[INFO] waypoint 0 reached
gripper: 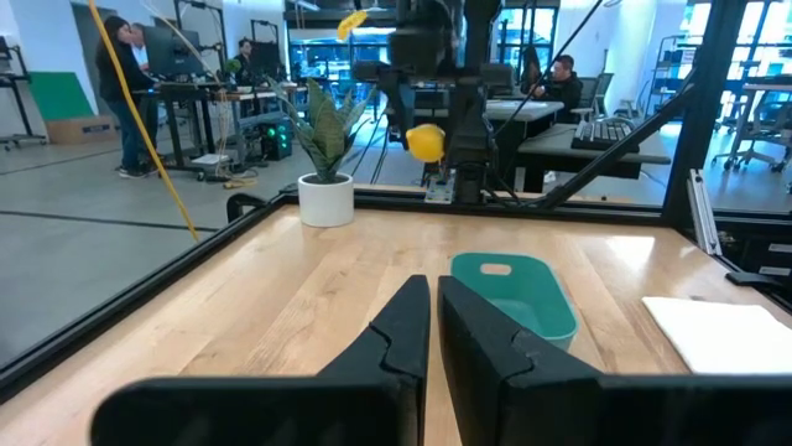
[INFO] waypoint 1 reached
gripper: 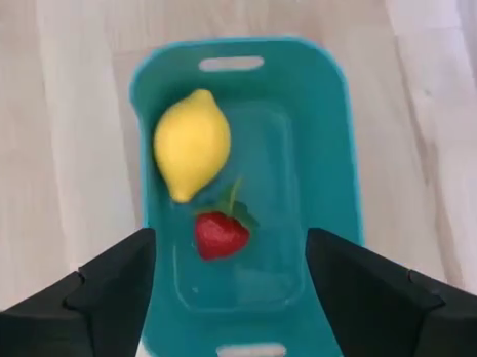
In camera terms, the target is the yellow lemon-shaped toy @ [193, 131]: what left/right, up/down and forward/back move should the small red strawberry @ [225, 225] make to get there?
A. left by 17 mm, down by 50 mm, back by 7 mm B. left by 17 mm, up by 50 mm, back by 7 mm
B
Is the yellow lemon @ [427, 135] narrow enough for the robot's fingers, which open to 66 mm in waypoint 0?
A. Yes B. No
A
